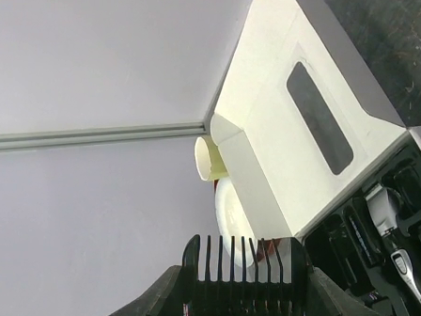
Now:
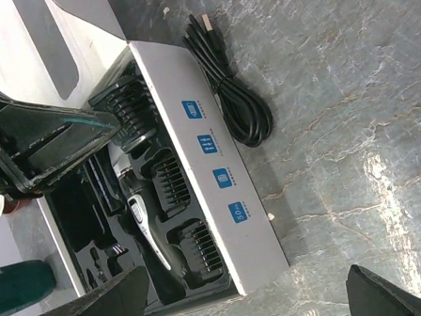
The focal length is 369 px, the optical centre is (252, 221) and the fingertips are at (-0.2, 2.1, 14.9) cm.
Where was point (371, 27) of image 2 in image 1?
out of view
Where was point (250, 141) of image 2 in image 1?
out of view
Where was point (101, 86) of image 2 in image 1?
[375, 163]
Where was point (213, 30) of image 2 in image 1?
out of view
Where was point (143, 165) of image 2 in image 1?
[411, 224]
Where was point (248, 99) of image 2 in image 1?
out of view
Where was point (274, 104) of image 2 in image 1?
out of view
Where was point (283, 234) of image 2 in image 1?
out of view
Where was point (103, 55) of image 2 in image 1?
[381, 139]
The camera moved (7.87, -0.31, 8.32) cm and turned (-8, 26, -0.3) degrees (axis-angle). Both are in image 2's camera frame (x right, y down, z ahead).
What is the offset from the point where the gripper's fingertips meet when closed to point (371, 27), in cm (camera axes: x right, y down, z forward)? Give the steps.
Match in image 1: out of view, so can't triangulate
Depth ≈ 22.2 cm
Right of the camera ≈ 7.3 cm
Down from the camera ≈ -11.8 cm
From the fingertips = (right, down, depth) - fingertips = (7.3, -11.8, 22.2) - (-0.2, 2.1, 14.9) = (7.5, -13.9, 7.3) cm
Between the fingers? no
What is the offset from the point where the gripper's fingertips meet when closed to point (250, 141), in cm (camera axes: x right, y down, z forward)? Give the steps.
Match in image 1: out of view, so can't triangulate
Depth ≈ 27.8 cm
Right of the camera = (x - centre x) * depth / focal length = (250 - 252) * 27.8 / 369 = -0.2 cm
Down from the camera = (y - centre y) * depth / focal length = (141 - 221) * 27.8 / 369 = -6.0 cm
From the fingertips = (right, down, depth) - fingertips = (-0.2, -6.0, 27.8) - (-0.2, 2.1, 14.9) = (0.0, -8.1, 12.9) cm
Between the fingers? no
